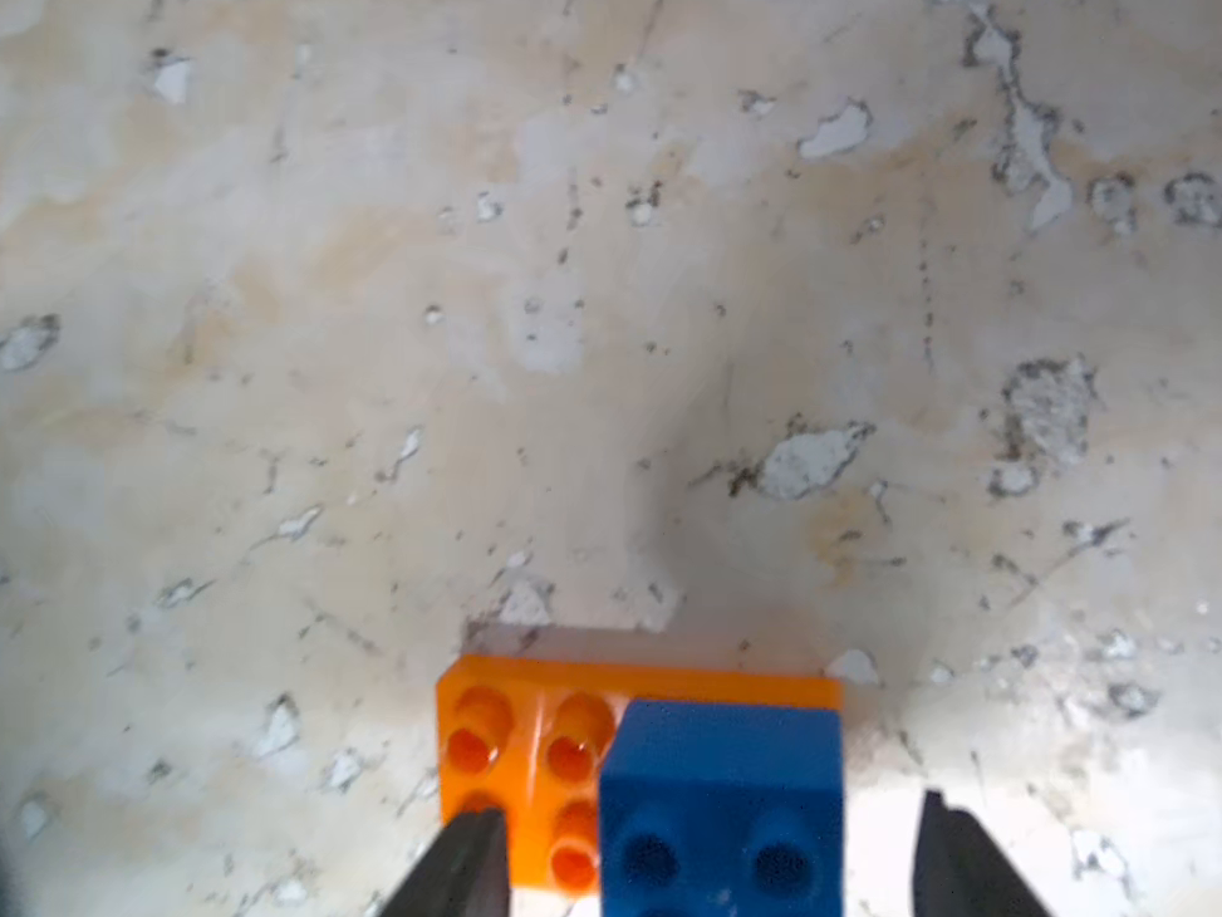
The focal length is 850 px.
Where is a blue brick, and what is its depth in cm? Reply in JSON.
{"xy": [717, 790], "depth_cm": 10.3}
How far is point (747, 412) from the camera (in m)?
0.13
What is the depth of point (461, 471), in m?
0.14
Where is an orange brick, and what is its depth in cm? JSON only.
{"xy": [525, 717], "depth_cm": 12.7}
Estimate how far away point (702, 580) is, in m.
0.13
